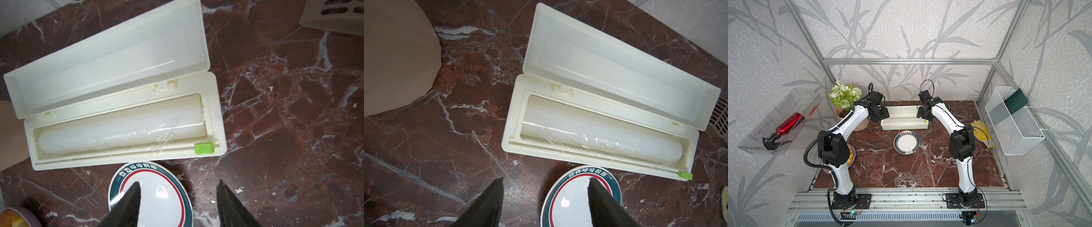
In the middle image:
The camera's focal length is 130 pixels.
Q1. Give the vertical distance between the gripper's pointing direction and the plate at (569, 208) in the hand-mounted camera view. (in centimeters) Answer in JSON. Use signs: + is down.
A1. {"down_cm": 19.7}

Q2. Does the end effector need a leftward or rightward shift to align with the plastic wrap at (590, 141)? Answer in JSON.
A2. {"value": "right"}

Q3. Along the tool's pointing axis, how far past the tip is the plate at (569, 208), in centimeters? Answer in JSON.
A3. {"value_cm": 8.9}

Q4. remaining TCP advance to the plastic wrap at (590, 141), in centimeters? Answer in JSON.
A4. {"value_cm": 8.4}

Q5. My fingers vs the plate at (569, 208): how far apart, left to right, in centimeters? Answer in JSON. Positive means right.
A5. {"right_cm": 4.9}

